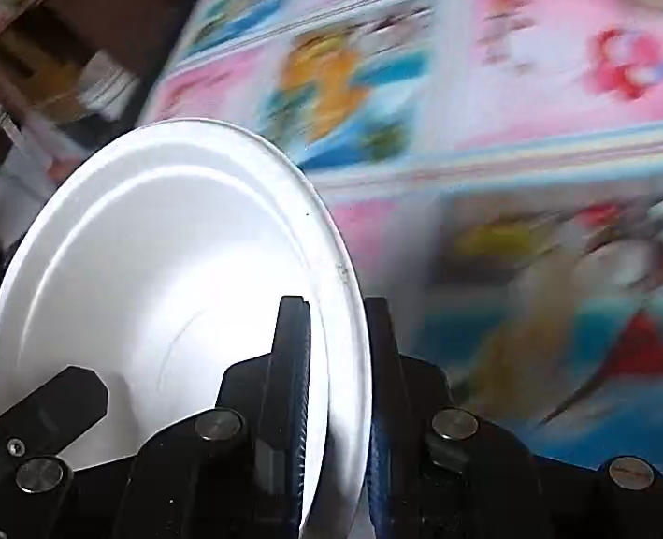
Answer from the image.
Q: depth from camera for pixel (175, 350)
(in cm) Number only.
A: 15.8
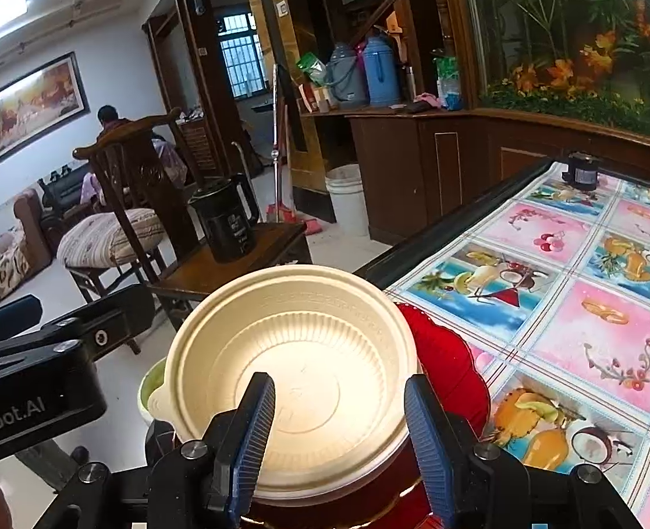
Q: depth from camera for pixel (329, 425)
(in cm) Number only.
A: 19.7
